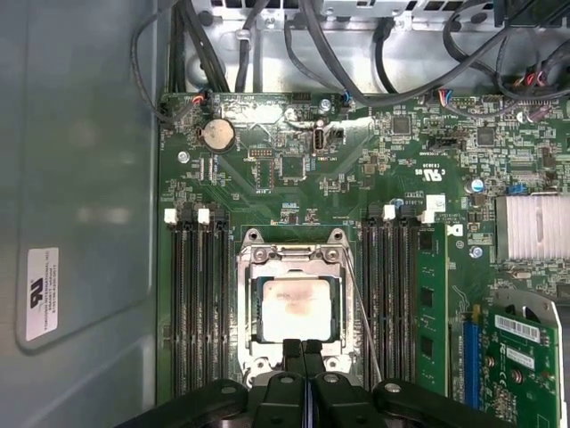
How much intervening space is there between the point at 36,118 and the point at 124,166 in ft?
0.233

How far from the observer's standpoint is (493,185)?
0.781 ft

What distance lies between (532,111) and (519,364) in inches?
6.60

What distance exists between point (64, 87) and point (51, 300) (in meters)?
0.080

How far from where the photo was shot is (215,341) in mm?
229

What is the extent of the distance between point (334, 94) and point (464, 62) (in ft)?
0.276

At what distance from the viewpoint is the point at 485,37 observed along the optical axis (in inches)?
10.15

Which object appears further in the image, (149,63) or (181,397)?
(149,63)

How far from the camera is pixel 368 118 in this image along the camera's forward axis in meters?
0.239

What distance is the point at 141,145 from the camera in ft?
0.695

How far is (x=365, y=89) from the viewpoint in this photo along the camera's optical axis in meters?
0.252

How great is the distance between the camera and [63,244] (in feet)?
0.440

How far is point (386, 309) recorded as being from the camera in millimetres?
230

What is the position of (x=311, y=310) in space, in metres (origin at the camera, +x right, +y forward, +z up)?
(0.018, 0.224, -0.059)

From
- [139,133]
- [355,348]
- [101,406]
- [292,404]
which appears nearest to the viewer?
[292,404]

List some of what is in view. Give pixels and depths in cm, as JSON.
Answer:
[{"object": "thin lever rod", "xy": [368, 331], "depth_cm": 22.9}, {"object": "cpu cover", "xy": [294, 260], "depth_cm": 22.7}, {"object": "motherboard", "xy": [294, 178], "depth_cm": 23.6}]

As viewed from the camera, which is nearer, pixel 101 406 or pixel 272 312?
pixel 101 406

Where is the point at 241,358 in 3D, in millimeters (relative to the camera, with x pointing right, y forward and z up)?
(-27, 228, -91)
